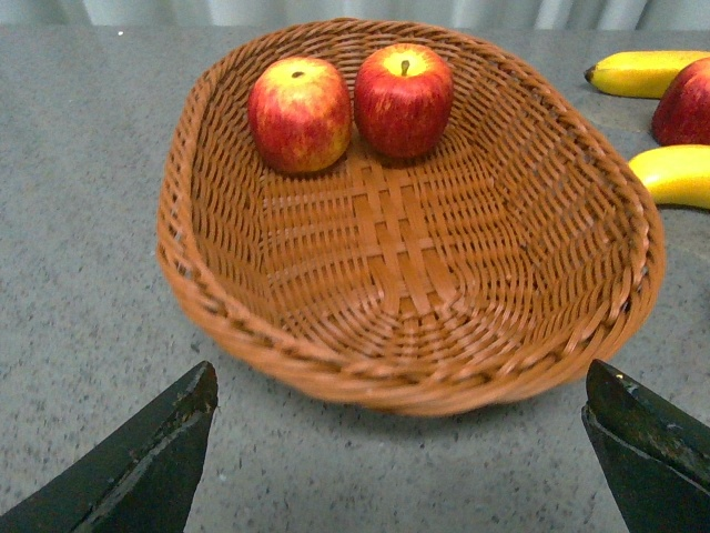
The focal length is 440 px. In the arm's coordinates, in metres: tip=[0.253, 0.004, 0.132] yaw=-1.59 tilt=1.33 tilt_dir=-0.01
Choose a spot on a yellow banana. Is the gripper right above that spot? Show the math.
Yellow banana: at (673, 172)
Going straight down, the gripper lands at: (373, 521)
Gap right in the image ≈ 0.201 m
Gap up in the image ≈ 0.199 m
Image right, in the arm's axes = (cos(yaw), sin(yaw)) = (cos(-1.59), sin(-1.59)) = (-0.019, -1.000)
Image up, in the arm's axes = (-sin(yaw), cos(yaw)) = (1.000, -0.019)
Move = gap right × image right + gap up × image up = 0.201 × (-0.019, -1.000) + 0.199 × (1.000, -0.019) = (0.195, -0.205) m
Target = tip + move = (0.253, 0.004) + (0.195, -0.205) = (0.448, -0.201) m
Distance to move = √(0.195² + (-0.205)²) = 0.283 m
Lined up (within 0.02 m)? 0.283 ≥ 0.02, so no
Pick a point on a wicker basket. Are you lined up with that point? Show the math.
Wicker basket: at (457, 280)
Going straight down, the gripper lands at: (373, 521)
Gap right in the image ≈ 0.049 m
Gap up in the image ≈ 0.117 m
Image right, in the arm's axes = (cos(yaw), sin(yaw)) = (cos(-1.59), sin(-1.59)) = (-0.019, -1.000)
Image up, in the arm's axes = (-sin(yaw), cos(yaw)) = (1.000, -0.019)
Move = gap right × image right + gap up × image up = 0.049 × (-0.019, -1.000) + 0.117 × (1.000, -0.019) = (0.116, -0.051) m
Target = tip + move = (0.253, 0.004) + (0.116, -0.051) = (0.369, -0.047) m
Distance to move = √(0.116² + (-0.051)²) = 0.127 m
Lined up (within 0.02 m)? 0.127 ≥ 0.02, so no
